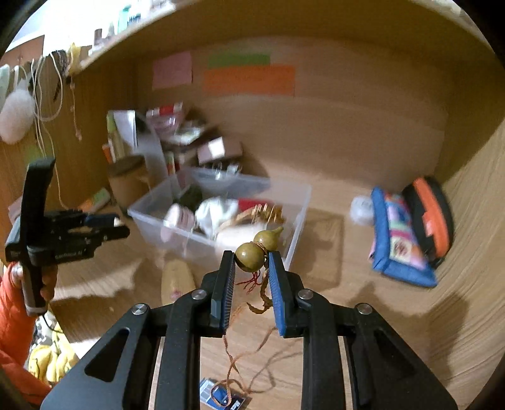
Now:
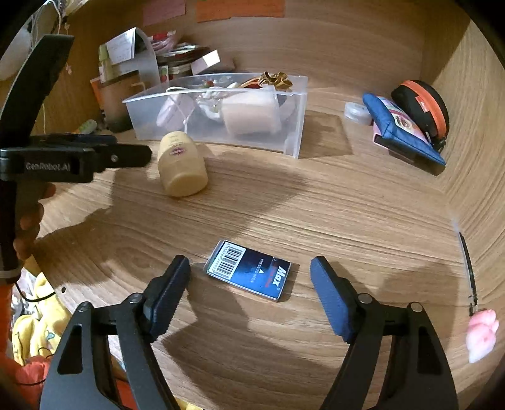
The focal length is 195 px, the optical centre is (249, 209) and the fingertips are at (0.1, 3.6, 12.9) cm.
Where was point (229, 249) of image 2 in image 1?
[208, 384]
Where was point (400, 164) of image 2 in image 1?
[388, 287]
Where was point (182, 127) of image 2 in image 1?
[182, 250]
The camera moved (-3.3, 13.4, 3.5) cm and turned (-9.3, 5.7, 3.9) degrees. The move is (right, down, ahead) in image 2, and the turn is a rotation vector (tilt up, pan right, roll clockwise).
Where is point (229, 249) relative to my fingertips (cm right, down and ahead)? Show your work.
In image 1: (208, 384)
Lens distortion: too large to triangulate
Estimated depth ≈ 12.5 cm
Right of the camera = (x - centre x) × depth / focal length = (229 - 249) × 12.5 / 195 = -1.3 cm
Down from the camera = (y - centre y) × depth / focal length = (249 - 209) × 12.5 / 195 = 2.6 cm
From the fingertips = (right, down, depth) - fingertips = (-1.3, 2.6, 12.5) - (0.1, 3.6, 12.9) = (-1.4, -1.0, -0.4) cm
Is that point where the fingertips would close? maybe
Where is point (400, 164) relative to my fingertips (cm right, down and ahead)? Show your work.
In image 1: (388, 287)
Lens distortion: too large to triangulate
Estimated depth ≈ 22.4 cm
Right of the camera ≈ 22.7 cm
Down from the camera ≈ -6.8 cm
From the fingertips = (right, down, depth) - fingertips = (22.7, -6.8, 22.4) - (0.1, 3.6, 12.9) = (22.6, -10.4, 9.5) cm
Is that point where the fingertips would close? no
